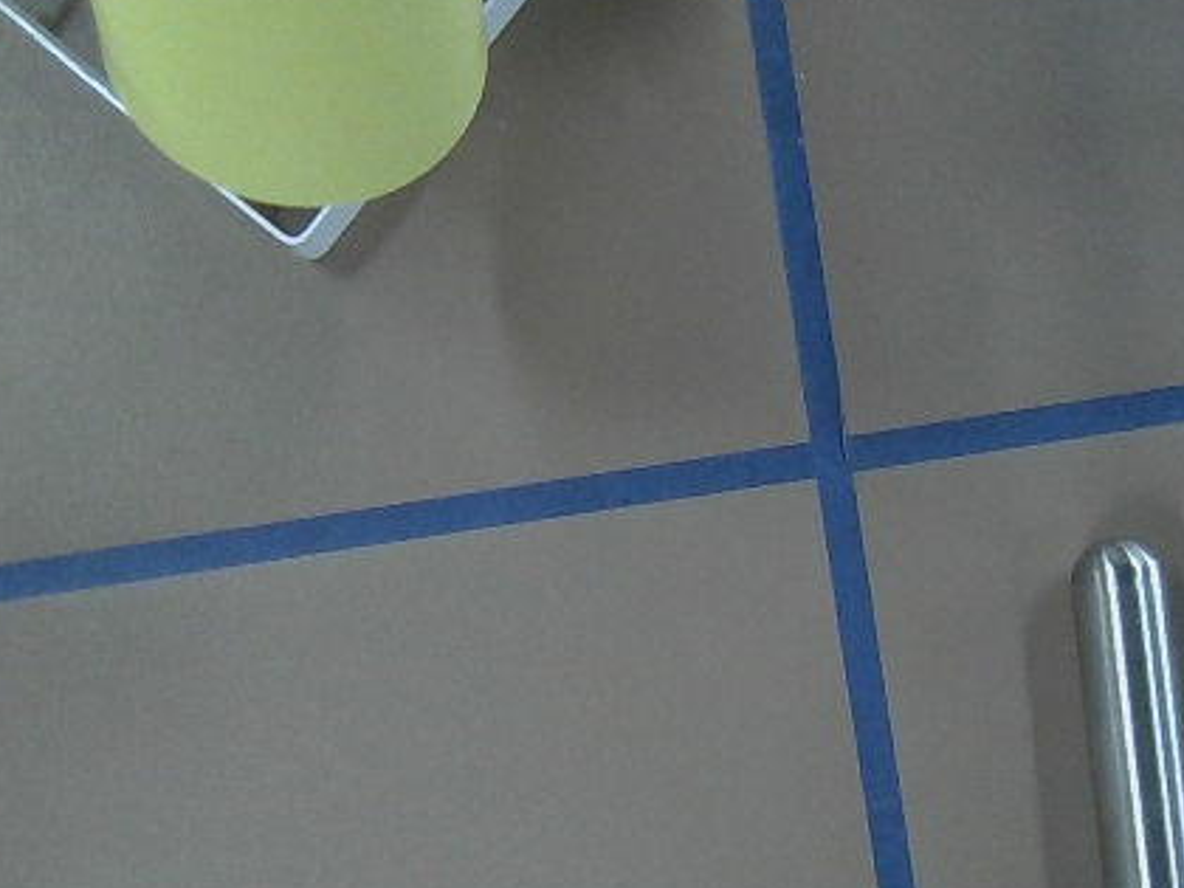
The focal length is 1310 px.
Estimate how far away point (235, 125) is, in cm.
24.3
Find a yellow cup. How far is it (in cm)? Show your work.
Pixel: (305, 83)
Opposite edges: (114, 81), (483, 81)
Size in the image = 483 − 114 = 369 px
Physical size ≈ 6.9 cm
Depth = focal length × physical size / size in the image = 1310 × 6.9 / 369 = 24.5 cm
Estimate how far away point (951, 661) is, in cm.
35.0
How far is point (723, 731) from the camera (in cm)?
35.0
